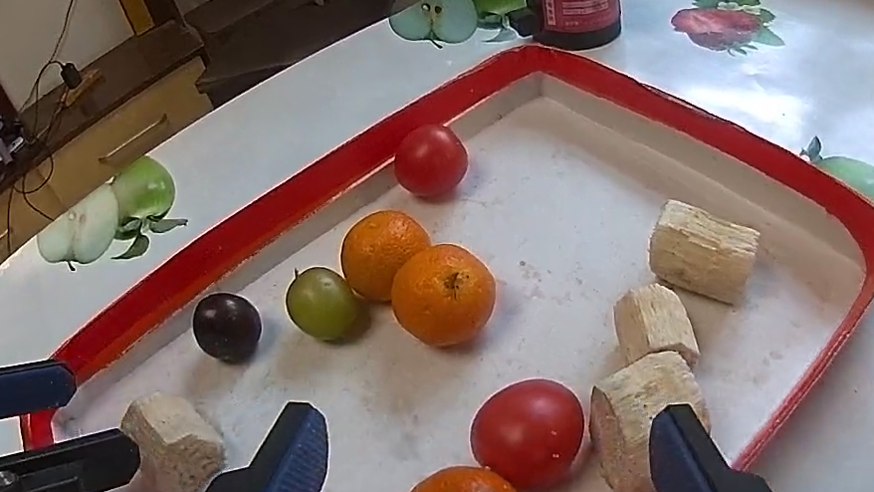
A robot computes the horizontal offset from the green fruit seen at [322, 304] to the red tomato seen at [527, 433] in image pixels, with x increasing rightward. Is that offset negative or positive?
positive
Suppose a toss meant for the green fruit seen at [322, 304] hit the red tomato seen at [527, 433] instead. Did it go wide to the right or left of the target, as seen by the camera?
right
